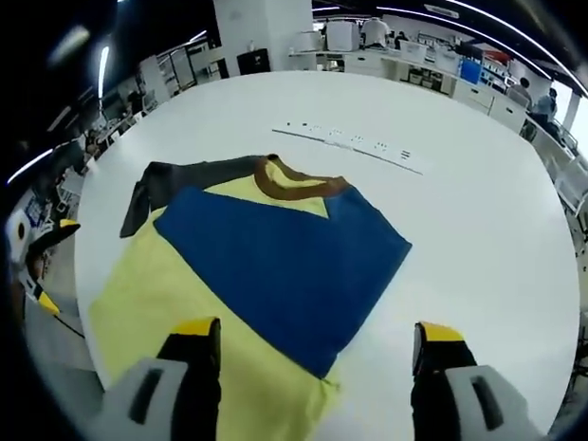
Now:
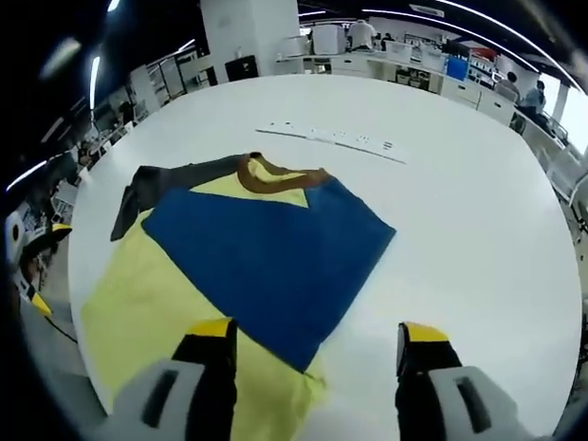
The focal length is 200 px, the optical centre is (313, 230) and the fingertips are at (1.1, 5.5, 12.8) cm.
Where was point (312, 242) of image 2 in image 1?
[332, 253]
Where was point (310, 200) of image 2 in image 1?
[330, 210]
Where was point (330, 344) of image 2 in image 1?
[348, 353]
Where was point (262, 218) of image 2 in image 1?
[279, 225]
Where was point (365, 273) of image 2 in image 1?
[383, 285]
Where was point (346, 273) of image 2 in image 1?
[364, 285]
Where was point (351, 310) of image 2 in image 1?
[369, 320]
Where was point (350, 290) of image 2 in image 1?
[367, 301]
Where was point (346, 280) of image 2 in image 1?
[364, 291]
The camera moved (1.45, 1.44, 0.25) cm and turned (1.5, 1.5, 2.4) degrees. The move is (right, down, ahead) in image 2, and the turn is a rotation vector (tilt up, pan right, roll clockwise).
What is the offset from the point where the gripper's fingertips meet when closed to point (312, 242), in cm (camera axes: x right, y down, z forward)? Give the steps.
Same point in image 1: (332, 253)
Lens distortion: small
Without the rotation = (332, 253) rotated by (-1.5, -1.5, -2.4) degrees = (328, 258)
Shift in x = 328 - 312 = 16 px
Pixels from centre = 328 - 313 = 15 px
Depth = (focal length × move right - pixels from centre × move ahead) / shift = (200 × 1.45 - 15 × 0.25) / 16 = (290 - 3.75) / 16 = 286.25 / 16 = 17.9 cm
Right of the camera = (x - centre x) × depth / focal length = (312 - 313) × 17.9 / 200 = -0.1 cm
Down from the camera = (y - centre y) × depth / focal length = (242 - 230) × 17.9 / 200 = 1.1 cm
From the fingertips = (right, down, depth) - fingertips = (-0.1, 1.1, 17.9) - (1.1, 5.5, 12.8) = (-1.2, -4.4, 5.1) cm
Would closing now pinch that exact spot? no
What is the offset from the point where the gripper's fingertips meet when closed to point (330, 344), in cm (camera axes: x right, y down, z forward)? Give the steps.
Same point in image 1: (348, 353)
Lens distortion: too large to triangulate
Depth by eye ≈ 13.5 cm
Right of the camera ≈ 1.3 cm
Down from the camera ≈ 8.7 cm
From the fingertips = (right, down, depth) - fingertips = (1.3, 8.7, 13.5) - (1.1, 5.5, 12.8) = (0.2, 3.2, 0.7) cm
Would closing now pinch that exact spot? no
